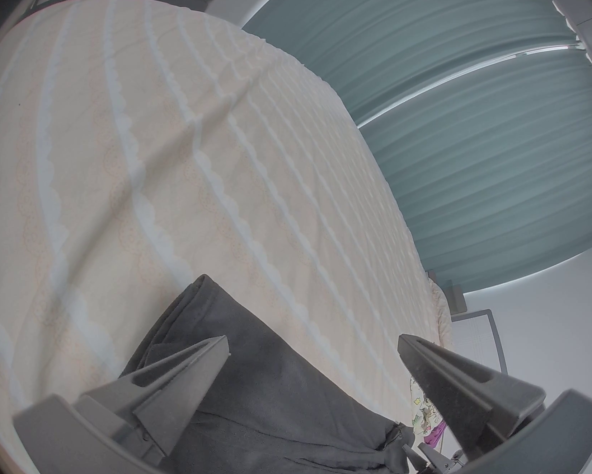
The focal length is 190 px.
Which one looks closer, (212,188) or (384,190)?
(212,188)

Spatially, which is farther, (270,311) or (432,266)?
(432,266)

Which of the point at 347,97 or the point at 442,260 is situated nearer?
the point at 347,97

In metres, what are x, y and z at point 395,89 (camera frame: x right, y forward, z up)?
(0.710, 1.049, 1.112)

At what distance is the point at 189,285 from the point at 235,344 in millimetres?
59

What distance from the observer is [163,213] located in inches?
5.41

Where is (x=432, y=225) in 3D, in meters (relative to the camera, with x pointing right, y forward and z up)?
(1.152, 1.335, 0.111)

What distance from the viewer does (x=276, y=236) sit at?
22.6 centimetres

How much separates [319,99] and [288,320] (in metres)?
0.776

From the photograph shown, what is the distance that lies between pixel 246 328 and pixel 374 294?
32.6 cm

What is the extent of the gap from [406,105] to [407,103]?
1.2cm

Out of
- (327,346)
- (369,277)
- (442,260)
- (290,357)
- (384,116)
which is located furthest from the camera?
(442,260)

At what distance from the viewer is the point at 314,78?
744mm

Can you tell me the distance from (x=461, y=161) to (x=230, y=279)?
166.1 cm

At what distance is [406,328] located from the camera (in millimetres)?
480

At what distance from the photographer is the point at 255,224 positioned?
208 millimetres

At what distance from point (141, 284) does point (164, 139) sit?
138 millimetres

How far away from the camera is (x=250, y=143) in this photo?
0.248 metres

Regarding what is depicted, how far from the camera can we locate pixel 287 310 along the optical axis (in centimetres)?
19.7

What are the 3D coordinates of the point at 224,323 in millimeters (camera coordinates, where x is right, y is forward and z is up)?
(-58, 134, -67)

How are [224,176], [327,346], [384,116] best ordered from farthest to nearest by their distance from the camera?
1. [384,116]
2. [327,346]
3. [224,176]

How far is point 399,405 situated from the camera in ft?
1.003

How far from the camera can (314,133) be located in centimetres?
44.4
